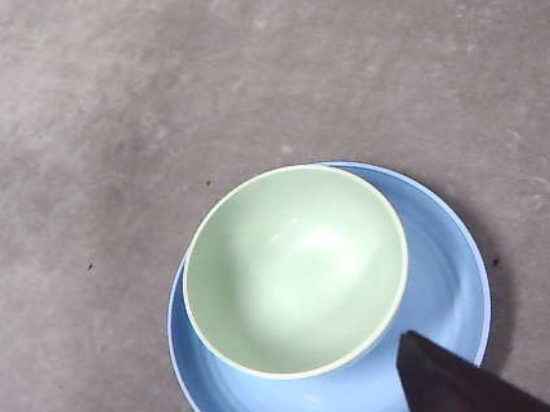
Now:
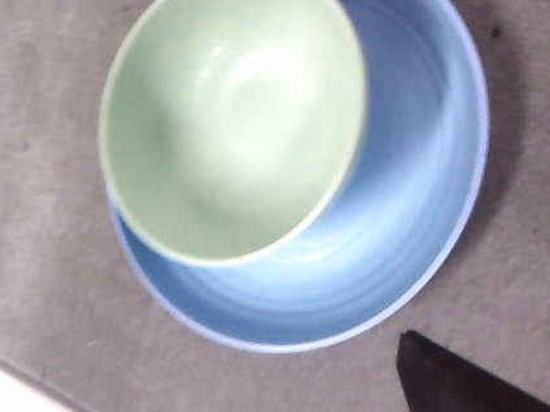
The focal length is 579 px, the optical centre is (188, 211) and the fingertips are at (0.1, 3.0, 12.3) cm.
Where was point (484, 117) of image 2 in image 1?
[486, 317]
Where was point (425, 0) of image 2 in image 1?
[449, 225]
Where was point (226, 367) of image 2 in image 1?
out of view
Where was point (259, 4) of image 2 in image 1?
[328, 200]
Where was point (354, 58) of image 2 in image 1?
[399, 252]
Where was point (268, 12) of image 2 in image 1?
[333, 207]
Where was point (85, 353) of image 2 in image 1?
out of view
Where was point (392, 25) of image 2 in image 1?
[420, 239]
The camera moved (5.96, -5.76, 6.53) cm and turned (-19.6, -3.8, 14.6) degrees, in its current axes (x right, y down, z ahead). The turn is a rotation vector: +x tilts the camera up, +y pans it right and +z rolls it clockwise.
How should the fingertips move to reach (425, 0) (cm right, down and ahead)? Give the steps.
In image 1: (449, 225)
Lens distortion: small
Corrected for the turn = (449, 225) rotated by (19.6, 3.8, -14.6) degrees = (486, -62)
Parallax in y = -62 - 0 = -62 px
Pixels from centre = -62 - 211 = -273 px
Depth = (focal length * move down - pixels from centre * move ahead) / parallax = (579 * (-5.76) - (-273) * 6.53) / (-62) = (-3335.04 - (-1782.69)) / (-62) = -1552.35 / (-62) = 25.0 cm
Right of the camera = (x - centre x) * depth / focal length = (425 - 188) * 25.0 / 579 = 10.2 cm
Down from the camera = (y - centre y) * depth / focal length = (0 - 211) * 25.0 / 579 = -9.1 cm
Offset = (right, down, depth) - fingertips = (10.2, -9.1, 25.0) - (0.1, 3.0, 12.3) = (10.1, -12.1, 12.7) cm
If I closed now, would that point be between the fingertips? no
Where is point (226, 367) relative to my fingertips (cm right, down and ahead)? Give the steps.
In image 1: out of view, so can't triangulate
Depth: about 32.0 cm
Right of the camera = (x - centre x) * depth / focal length = (226 - 188) * 32.0 / 579 = 2.1 cm
Down from the camera = (y - centre y) * depth / focal length = (367 - 211) * 32.0 / 579 = 8.6 cm
Offset = (right, down, depth) - fingertips = (2.1, 8.6, 32.0) - (0.1, 3.0, 12.3) = (2.0, 5.6, 19.7) cm
If I closed now, would that point be between the fingertips? no
